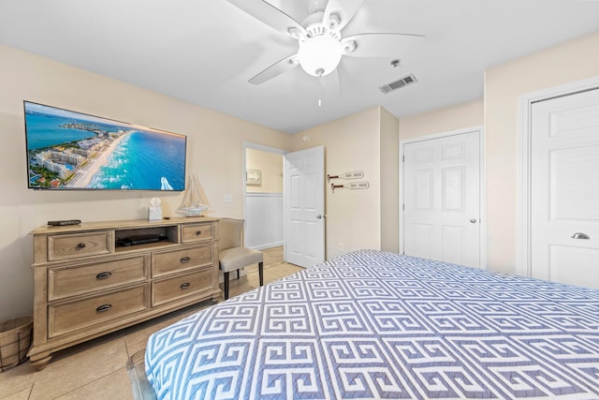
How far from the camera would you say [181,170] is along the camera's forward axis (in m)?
2.50

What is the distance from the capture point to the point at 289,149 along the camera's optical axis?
4.01 meters

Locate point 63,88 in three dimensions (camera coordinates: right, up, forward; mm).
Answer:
(-2130, 1004, 1941)

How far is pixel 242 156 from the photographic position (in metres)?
3.26

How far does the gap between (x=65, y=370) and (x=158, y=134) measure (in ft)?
6.69

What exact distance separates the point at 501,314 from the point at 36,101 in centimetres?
348

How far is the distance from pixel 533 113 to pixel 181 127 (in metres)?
3.58

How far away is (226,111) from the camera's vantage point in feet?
9.71

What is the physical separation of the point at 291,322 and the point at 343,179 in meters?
2.62

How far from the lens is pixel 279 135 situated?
3.83 metres

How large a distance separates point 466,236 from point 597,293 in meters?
1.75

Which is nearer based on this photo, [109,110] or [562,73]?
[562,73]

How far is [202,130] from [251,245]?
2.67m

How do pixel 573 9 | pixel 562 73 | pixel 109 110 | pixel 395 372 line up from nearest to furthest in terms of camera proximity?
pixel 395 372, pixel 573 9, pixel 562 73, pixel 109 110

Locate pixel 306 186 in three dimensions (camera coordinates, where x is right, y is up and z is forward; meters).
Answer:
(0.12, 0.22, 3.67)

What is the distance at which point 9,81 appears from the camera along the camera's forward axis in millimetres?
1727

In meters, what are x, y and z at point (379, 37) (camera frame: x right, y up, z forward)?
(0.50, 1.01, 1.34)

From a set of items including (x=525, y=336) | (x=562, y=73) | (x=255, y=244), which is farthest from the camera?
(x=255, y=244)

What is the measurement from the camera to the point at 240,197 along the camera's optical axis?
3258 millimetres

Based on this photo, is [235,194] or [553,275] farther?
[235,194]

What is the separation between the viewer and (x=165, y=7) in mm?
1389

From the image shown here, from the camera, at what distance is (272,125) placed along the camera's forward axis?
11.7ft

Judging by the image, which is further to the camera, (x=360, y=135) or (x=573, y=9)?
(x=360, y=135)
